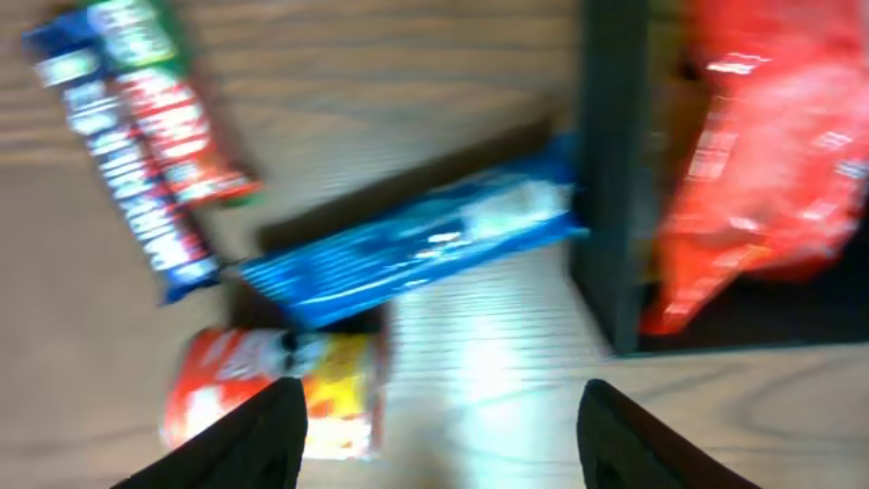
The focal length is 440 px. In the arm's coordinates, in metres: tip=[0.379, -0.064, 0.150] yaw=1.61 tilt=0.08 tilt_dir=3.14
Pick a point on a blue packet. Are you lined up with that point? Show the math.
Blue packet: at (496, 215)
Where the gripper would land: (435, 221)
Offset right in the image ≈ 0.028 m
Offset up in the image ≈ 0.004 m
Image right, in the arm's axes = (cos(yaw), sin(yaw)) = (cos(1.61), sin(1.61)) = (-0.039, 0.999)
Image up, in the arm's axes = (-sin(yaw), cos(yaw)) = (-0.999, -0.039)
Move = offset right * image right + offset up * image up = 0.028 * (-0.039, 0.999) + 0.004 * (-0.999, -0.039) = (-0.005, 0.028) m
Goal = tip + move = (0.379, -0.064) + (-0.005, 0.028) = (0.374, -0.036) m
Length of the move = sqrt((-0.005)^2 + 0.028^2) = 0.028 m
Lined up (within 0.02 m)? 0.028 >= 0.02, so no
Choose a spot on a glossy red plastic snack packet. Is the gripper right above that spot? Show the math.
Glossy red plastic snack packet: at (767, 204)
Where the gripper would land: (435, 221)
Offset right in the image ≈ 0.129 m
Offset up in the image ≈ 0.020 m
Image right, in the arm's axes = (cos(yaw), sin(yaw)) = (cos(1.61), sin(1.61)) = (-0.039, 0.999)
Image up, in the arm's axes = (-sin(yaw), cos(yaw)) = (-0.999, -0.039)
Move = offset right * image right + offset up * image up = 0.129 * (-0.039, 0.999) + 0.020 * (-0.999, -0.039) = (-0.025, 0.128) m
Goal = tip + move = (0.379, -0.064) + (-0.025, 0.128) = (0.354, 0.064) m
Length of the move = sqrt((-0.025)^2 + 0.128^2) = 0.130 m
Lined up (within 0.02 m)? 0.130 >= 0.02, so no
